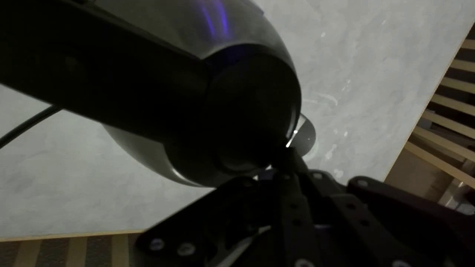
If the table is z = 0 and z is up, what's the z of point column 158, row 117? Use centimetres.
It's 23.6 cm up.

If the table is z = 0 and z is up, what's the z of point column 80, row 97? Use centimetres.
Its height is 23.5 cm.

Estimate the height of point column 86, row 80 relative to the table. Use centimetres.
It's 23.5 cm up.

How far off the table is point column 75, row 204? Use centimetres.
It's 0.0 cm up.

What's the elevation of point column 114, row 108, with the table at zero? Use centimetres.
Its height is 23.6 cm.

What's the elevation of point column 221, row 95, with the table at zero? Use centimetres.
It's 23.4 cm up.

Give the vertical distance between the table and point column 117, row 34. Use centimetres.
Its height is 23.1 cm.

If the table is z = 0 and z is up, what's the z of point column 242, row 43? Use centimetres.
It's 22.3 cm up.

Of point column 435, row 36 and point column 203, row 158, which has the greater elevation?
Point column 203, row 158 is higher.

